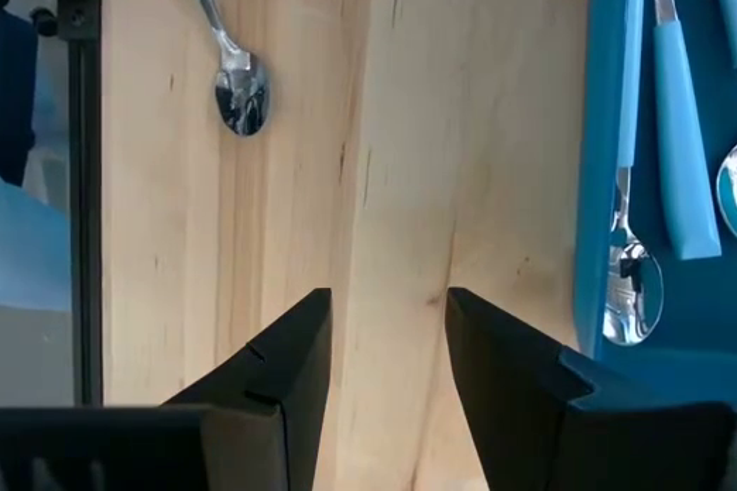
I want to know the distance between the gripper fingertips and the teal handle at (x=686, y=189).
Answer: It's 0.130 metres.
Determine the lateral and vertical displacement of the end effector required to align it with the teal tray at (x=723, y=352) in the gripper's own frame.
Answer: Correction is 0.132 metres to the right and 0.048 metres down.
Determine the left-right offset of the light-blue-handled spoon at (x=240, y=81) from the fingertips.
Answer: My estimate is 0.064 metres to the left.
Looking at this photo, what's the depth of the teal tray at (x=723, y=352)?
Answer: 0.178 metres or so.
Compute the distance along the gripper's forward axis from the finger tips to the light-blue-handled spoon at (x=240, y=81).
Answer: 0.125 metres.
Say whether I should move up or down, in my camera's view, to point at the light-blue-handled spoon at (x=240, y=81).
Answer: Shift up, then it points at the light-blue-handled spoon at (x=240, y=81).
